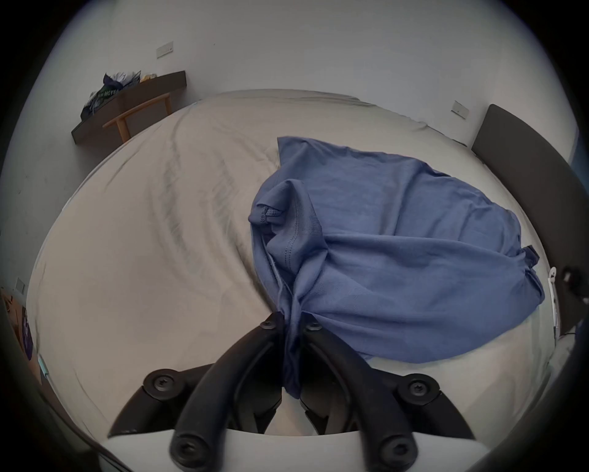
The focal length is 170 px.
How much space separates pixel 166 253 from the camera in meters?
0.15

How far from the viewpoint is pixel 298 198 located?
0.16m

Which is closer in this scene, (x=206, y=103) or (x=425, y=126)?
(x=206, y=103)

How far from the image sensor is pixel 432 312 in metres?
0.12

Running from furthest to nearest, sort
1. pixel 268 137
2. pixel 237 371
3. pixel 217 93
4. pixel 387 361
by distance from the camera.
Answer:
pixel 217 93 → pixel 268 137 → pixel 387 361 → pixel 237 371

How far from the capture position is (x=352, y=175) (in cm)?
24.1

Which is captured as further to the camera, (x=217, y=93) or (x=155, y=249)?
(x=217, y=93)

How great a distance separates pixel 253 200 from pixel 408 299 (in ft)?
0.64

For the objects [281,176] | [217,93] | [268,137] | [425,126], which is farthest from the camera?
[217,93]

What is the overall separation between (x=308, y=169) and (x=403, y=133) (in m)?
0.54

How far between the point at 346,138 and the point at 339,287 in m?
0.36

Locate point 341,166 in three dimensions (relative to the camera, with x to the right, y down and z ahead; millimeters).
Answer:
(73, -111, 255)

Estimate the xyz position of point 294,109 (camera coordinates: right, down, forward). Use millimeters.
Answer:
(-2, -442, 503)

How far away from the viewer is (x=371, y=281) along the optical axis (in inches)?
5.52

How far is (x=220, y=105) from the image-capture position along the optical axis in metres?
0.56

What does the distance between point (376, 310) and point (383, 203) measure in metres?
0.14

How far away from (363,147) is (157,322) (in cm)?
44.9

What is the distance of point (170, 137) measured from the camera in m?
0.35

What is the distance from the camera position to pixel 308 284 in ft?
0.43

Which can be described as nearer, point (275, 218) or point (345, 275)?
point (345, 275)

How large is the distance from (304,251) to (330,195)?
0.328 ft

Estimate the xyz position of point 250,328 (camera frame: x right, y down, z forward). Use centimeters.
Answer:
(-3.5, 7.1, 12.2)

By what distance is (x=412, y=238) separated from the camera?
0.15 meters
